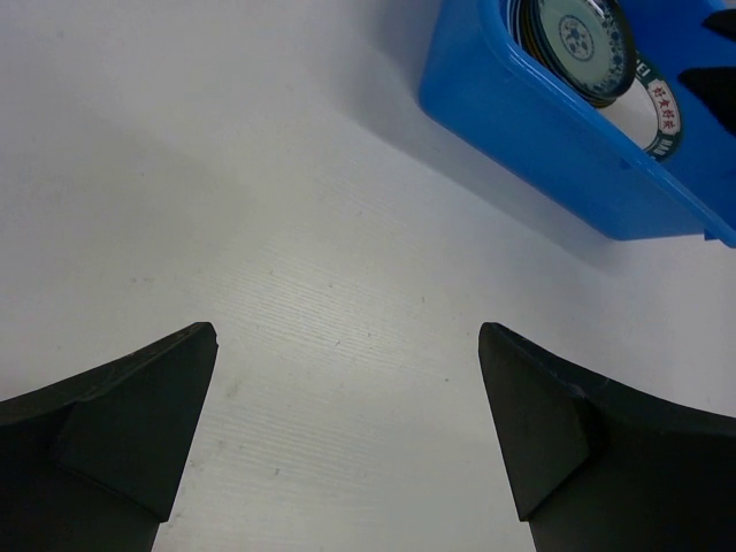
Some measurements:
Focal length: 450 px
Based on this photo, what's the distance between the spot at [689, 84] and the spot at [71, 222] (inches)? Roughly 20.3 in
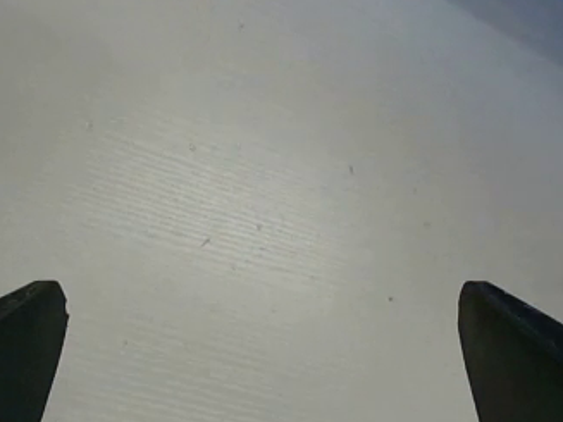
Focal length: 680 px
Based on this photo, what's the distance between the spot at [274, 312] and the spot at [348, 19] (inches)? Roughly 6.5 in
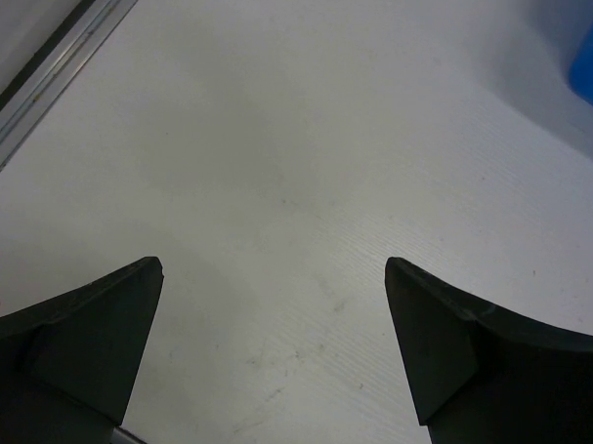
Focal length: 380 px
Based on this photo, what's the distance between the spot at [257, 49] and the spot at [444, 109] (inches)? Roughly 6.9 in
